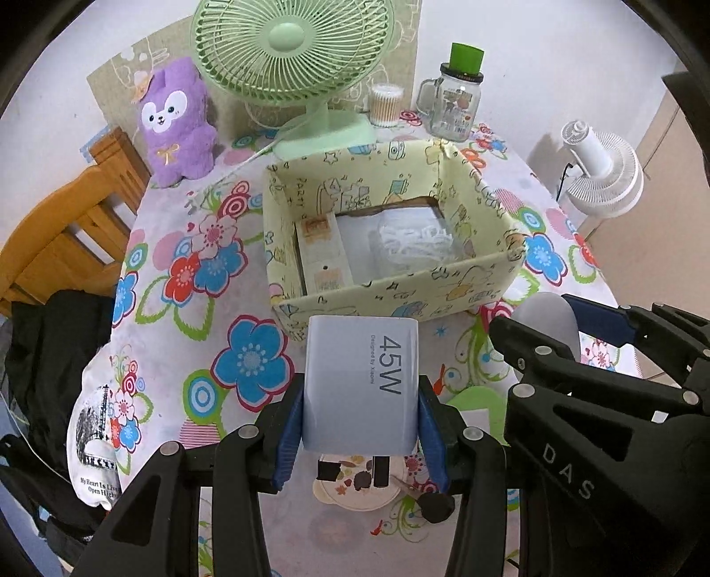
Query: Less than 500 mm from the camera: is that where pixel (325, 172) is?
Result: Yep
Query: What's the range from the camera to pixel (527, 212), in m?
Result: 0.328 m
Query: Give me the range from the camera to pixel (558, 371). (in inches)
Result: 2.7 in
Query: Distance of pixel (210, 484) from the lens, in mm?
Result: 63 mm
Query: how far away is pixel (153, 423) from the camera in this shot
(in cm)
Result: 21.3 cm
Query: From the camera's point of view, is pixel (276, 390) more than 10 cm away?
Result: Yep
